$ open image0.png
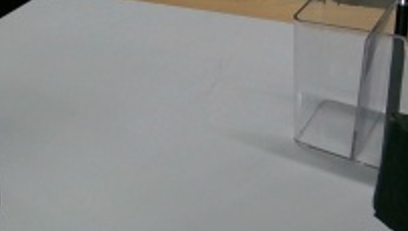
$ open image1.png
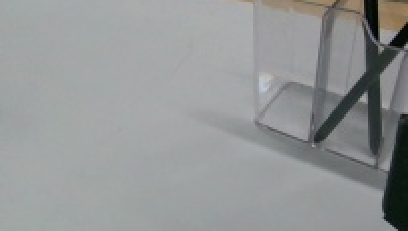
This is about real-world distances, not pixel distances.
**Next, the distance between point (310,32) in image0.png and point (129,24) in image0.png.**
295 mm

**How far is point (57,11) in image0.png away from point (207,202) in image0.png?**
399 mm

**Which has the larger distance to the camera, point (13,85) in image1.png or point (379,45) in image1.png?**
point (13,85) in image1.png

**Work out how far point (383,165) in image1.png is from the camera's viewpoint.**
274 mm

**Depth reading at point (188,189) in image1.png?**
273 mm

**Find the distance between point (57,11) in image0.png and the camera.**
574 mm

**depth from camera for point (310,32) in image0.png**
266 mm

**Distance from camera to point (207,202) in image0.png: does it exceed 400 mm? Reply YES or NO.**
NO

